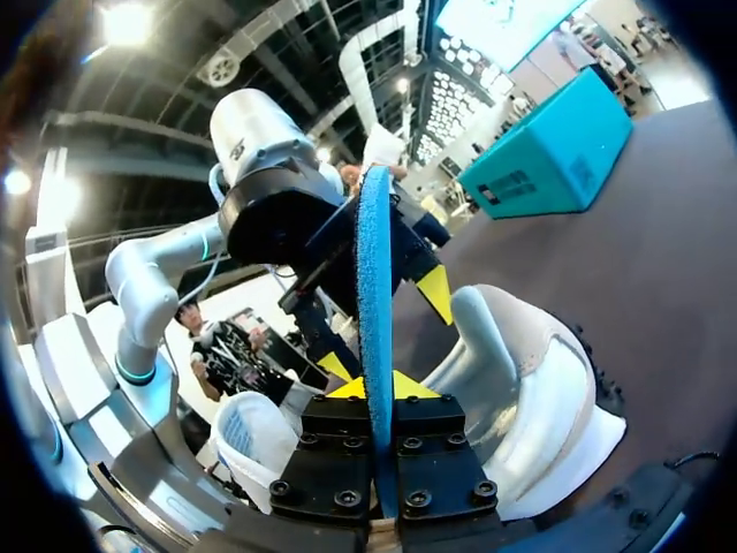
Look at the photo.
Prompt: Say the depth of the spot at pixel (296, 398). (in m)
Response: 1.358 metres

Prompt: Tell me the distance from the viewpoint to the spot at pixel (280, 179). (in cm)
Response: 12.8 centimetres

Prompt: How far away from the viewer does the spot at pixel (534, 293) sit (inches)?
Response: 9.3 inches

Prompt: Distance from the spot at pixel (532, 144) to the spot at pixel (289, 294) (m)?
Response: 0.339 metres

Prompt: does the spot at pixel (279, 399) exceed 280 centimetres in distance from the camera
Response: no

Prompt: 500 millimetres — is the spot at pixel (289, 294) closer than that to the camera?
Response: yes

